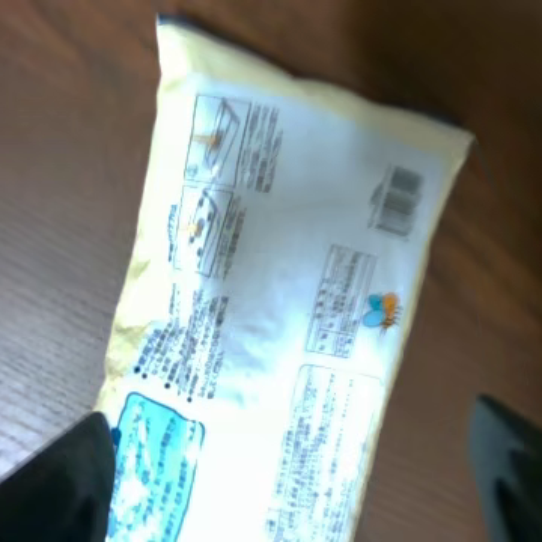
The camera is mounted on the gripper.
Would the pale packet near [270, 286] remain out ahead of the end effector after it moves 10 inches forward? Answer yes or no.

No

